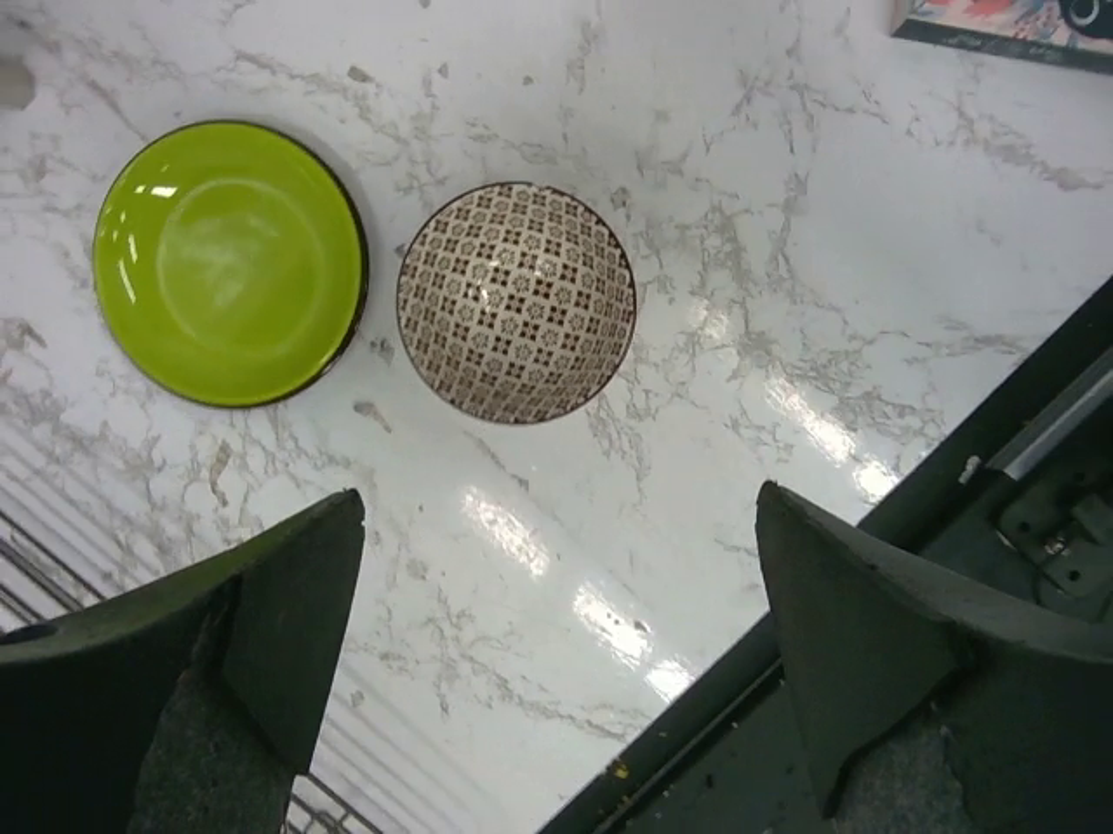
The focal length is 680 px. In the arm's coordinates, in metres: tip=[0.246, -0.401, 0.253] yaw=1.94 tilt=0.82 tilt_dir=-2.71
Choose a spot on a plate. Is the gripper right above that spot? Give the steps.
Plate: at (230, 251)
Going straight down, the gripper lands at: (593, 424)
Offset right in the picture ≈ -0.204 m
Offset up in the picture ≈ 0.101 m
Picture right, in the arm's axes = (cos(yaw), sin(yaw)) = (cos(1.94), sin(1.94)) = (-0.361, 0.933)
Picture up, in the arm's axes = (-sin(yaw), cos(yaw)) = (-0.933, -0.361)
Move = offset right · picture right + offset up · picture up = -0.204 · (-0.361, 0.933) + 0.101 · (-0.933, -0.361) = (-0.021, -0.227) m
Goal = tip + move = (0.246, -0.401) + (-0.021, -0.227) = (0.225, -0.628) m
Length of the move = √((-0.021)² + (-0.227)²) = 0.228 m
Lined up (within 0.02 m)? 0.228 ≥ 0.02, so no
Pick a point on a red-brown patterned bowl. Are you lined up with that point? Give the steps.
Red-brown patterned bowl: at (515, 282)
Going straight down, the gripper lands at: (593, 424)
Offset right in the picture ≈ -0.031 m
Offset up in the picture ≈ 0.070 m
Picture right, in the arm's axes = (cos(yaw), sin(yaw)) = (cos(1.94), sin(1.94)) = (-0.361, 0.933)
Picture up, in the arm's axes = (-sin(yaw), cos(yaw)) = (-0.933, -0.361)
Move = offset right · picture right + offset up · picture up = -0.031 · (-0.361, 0.933) + 0.070 · (-0.933, -0.361) = (-0.054, -0.054) m
Goal = tip + move = (0.246, -0.401) + (-0.054, -0.054) = (0.192, -0.455) m
Length of the move = √((-0.054)² + (-0.054)²) = 0.076 m
Lined up (within 0.02 m)? 0.076 ≥ 0.02, so no
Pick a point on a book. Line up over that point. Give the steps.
Book: at (1030, 30)
Going straight down, the gripper lands at: (593, 424)
Offset right in the picture ≈ 0.223 m
Offset up in the picture ≈ 0.201 m
Picture right, in the arm's axes = (cos(yaw), sin(yaw)) = (cos(1.94), sin(1.94)) = (-0.361, 0.933)
Picture up, in the arm's axes = (-sin(yaw), cos(yaw)) = (-0.933, -0.361)
Move = offset right · picture right + offset up · picture up = 0.223 · (-0.361, 0.933) + 0.201 · (-0.933, -0.361) = (-0.268, 0.135) m
Goal = tip + move = (0.246, -0.401) + (-0.268, 0.135) = (-0.022, -0.266) m
Length of the move = √((-0.268)² + 0.135²) = 0.300 m
Already lined up (within 0.02 m)? 0.300 ≥ 0.02, so no
